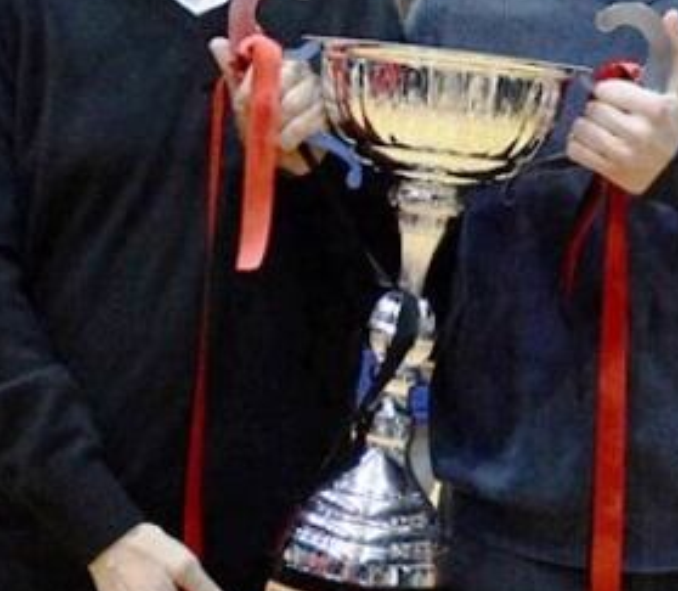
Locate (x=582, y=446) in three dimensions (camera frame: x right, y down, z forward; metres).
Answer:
(0.21, 0.13, 1.71)

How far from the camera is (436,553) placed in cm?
169

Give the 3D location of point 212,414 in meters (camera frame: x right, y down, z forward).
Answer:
(-0.11, 0.10, 1.73)

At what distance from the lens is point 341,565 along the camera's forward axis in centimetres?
161

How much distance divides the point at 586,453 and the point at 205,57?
48cm

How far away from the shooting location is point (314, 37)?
5.70 ft

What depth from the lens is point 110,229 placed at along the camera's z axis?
1.70m

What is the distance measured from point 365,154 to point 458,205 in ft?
0.30

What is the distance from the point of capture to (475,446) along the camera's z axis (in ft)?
5.84

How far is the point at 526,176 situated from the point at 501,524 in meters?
0.31

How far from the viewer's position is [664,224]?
1.70 m

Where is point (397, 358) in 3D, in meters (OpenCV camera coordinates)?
(0.05, 0.05, 1.64)

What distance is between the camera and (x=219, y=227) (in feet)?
5.63

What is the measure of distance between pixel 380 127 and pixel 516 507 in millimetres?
376

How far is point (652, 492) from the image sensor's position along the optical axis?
170 centimetres

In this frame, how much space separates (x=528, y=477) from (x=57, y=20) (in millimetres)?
566

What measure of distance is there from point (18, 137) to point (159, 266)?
0.16 m

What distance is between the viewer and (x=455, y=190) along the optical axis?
165 cm
